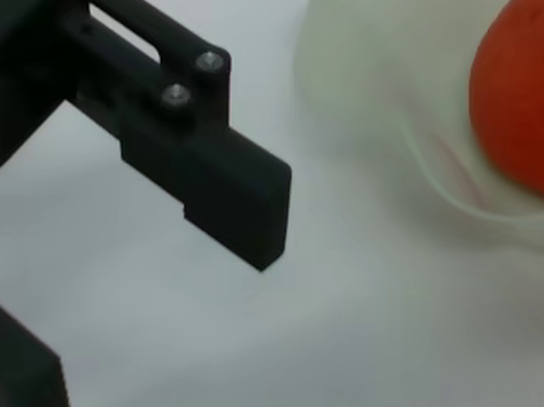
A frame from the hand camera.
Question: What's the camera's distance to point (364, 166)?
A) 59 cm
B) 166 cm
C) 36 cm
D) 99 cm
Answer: C

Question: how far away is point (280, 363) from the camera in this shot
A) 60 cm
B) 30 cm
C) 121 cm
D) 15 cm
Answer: B

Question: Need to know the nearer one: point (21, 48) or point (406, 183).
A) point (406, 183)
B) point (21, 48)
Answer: B

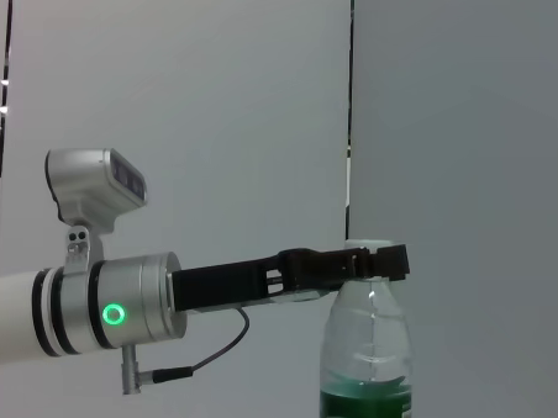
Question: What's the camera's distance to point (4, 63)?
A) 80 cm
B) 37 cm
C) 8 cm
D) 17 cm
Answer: A

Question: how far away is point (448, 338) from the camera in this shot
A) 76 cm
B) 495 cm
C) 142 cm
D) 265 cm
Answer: A

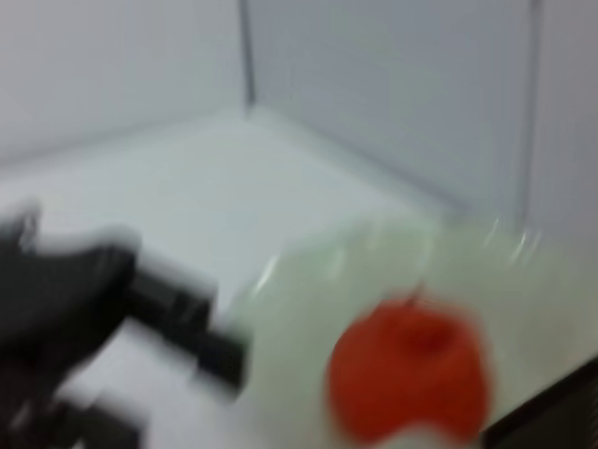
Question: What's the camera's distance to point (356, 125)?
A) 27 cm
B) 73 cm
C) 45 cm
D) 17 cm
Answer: B

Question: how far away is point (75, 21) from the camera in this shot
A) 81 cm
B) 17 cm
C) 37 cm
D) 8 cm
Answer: A

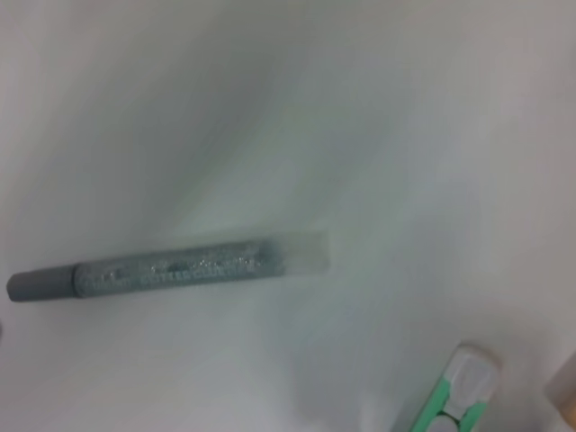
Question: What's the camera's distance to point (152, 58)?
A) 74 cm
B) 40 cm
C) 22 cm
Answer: C

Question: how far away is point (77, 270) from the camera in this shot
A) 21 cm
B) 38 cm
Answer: A

